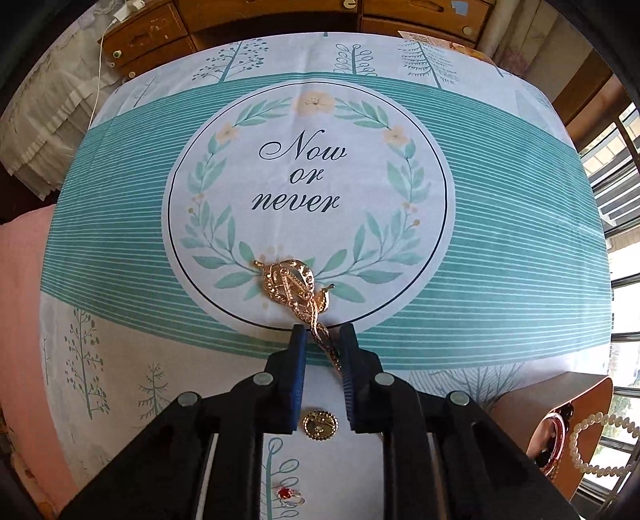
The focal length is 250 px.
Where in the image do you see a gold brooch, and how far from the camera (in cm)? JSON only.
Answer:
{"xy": [320, 426], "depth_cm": 11.7}

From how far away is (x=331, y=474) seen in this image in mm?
113

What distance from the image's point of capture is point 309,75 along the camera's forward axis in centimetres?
16.7

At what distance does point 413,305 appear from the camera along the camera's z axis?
0.130m

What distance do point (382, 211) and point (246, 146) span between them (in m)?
0.106

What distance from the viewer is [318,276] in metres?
0.135

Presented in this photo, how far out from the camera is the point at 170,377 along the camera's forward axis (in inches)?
5.08

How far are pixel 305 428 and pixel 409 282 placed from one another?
10.1 cm

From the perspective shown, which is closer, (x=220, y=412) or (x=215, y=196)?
(x=220, y=412)

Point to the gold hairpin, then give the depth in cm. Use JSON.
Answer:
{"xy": [297, 290], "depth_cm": 13.0}

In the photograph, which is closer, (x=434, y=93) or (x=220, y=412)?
(x=220, y=412)

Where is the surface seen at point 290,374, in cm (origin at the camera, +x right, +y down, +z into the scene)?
(-1.0, 3.7, 8.4)

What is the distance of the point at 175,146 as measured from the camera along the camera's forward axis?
0.161 m

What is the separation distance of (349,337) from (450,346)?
0.066m

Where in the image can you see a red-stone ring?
[290,496]

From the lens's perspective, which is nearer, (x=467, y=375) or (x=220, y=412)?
(x=220, y=412)

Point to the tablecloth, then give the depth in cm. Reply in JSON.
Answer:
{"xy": [500, 248], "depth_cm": 13.2}

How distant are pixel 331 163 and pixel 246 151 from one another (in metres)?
0.061

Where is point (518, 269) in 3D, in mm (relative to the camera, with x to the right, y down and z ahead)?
(138, -2, 129)

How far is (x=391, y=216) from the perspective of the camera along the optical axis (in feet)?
0.457

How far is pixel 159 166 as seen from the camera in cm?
15.8
